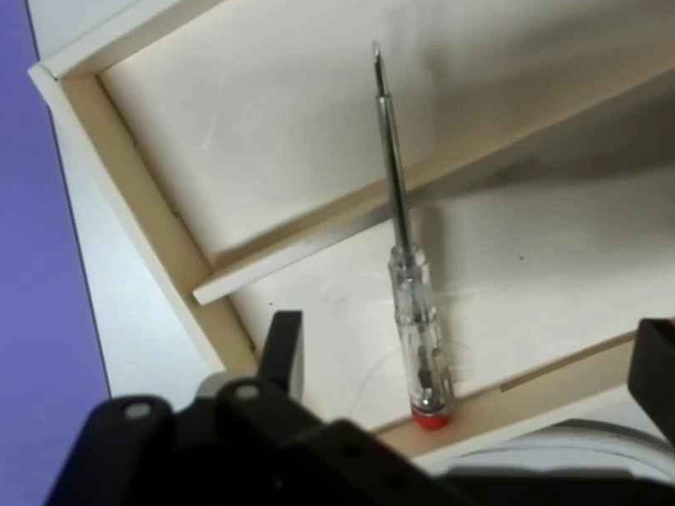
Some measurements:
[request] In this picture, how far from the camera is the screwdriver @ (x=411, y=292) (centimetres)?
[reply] 20.1 cm
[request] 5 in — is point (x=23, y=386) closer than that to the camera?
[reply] No
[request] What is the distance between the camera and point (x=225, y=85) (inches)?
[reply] 8.3 in
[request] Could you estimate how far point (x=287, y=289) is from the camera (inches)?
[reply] 9.1 in
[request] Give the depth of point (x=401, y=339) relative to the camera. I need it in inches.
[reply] 8.5 in
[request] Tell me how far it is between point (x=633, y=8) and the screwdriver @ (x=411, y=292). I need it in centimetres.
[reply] 11.3 cm
